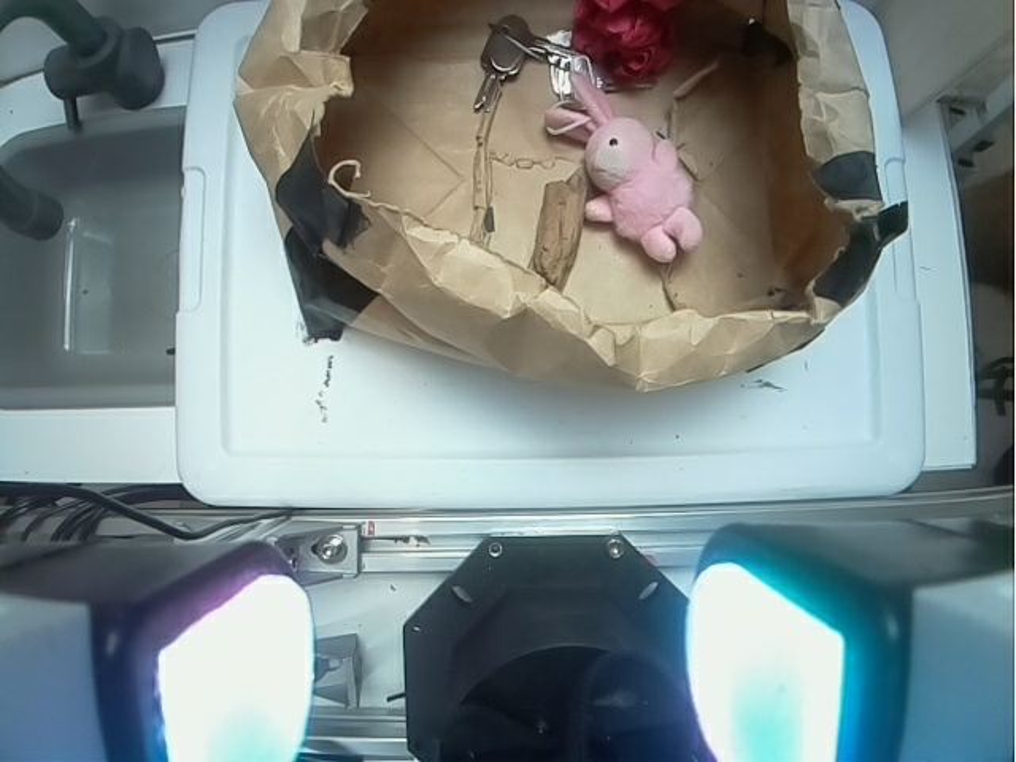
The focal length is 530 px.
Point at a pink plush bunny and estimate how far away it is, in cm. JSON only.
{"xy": [638, 180], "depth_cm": 25.3}
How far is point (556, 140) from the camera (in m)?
0.28
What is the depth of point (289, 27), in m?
0.19
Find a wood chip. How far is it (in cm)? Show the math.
Position in the image: (556, 232)
Edges: (538, 220), (581, 229)
Apparent span = √((581 - 538)² + (229 - 220)²) = 44 px
Real span ≈ 2.3 cm
Distance from the camera = focal length × real span / apparent span = 530 × 2.3 / 44 = 27.7 cm
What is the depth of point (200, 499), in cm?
28.3
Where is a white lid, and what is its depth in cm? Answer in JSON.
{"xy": [540, 429], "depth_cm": 27.6}
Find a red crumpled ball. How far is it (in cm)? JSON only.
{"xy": [623, 35], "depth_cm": 24.7}
